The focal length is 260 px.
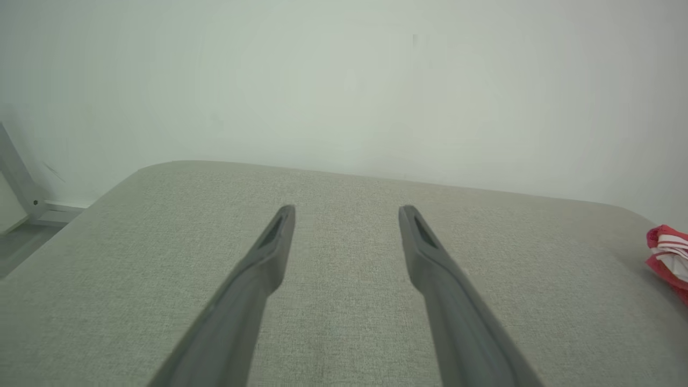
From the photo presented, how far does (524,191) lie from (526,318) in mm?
543

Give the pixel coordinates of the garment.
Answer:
[666, 252]

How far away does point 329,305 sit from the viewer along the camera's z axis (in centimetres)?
24.4

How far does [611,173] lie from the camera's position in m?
0.67

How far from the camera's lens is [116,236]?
289mm

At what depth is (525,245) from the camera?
0.35m

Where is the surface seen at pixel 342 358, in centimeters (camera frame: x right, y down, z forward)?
(0.0, 13.9, 20.9)

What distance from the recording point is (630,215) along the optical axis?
1.787 ft

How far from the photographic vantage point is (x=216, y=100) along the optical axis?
0.56 m

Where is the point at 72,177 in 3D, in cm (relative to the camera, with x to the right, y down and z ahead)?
(-67.7, -2.2, 63.3)

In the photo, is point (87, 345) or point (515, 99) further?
point (515, 99)

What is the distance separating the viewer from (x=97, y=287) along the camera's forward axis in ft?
0.77

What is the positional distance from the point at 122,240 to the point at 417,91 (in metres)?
0.56

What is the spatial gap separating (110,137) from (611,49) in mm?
1129

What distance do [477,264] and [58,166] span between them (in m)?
0.93

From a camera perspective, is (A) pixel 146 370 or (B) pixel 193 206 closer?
(A) pixel 146 370

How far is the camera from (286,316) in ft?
0.76

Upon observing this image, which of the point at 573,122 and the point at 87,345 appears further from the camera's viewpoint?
the point at 573,122
